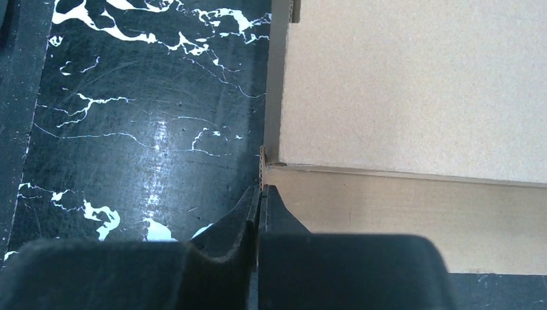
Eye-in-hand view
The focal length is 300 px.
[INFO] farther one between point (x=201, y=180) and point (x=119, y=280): Point (x=201, y=180).
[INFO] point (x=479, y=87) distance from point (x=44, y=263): 6.6 inches.
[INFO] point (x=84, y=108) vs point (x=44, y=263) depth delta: 5.6 inches.
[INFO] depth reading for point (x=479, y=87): 5.4 inches.
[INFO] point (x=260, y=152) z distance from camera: 6.9 inches.
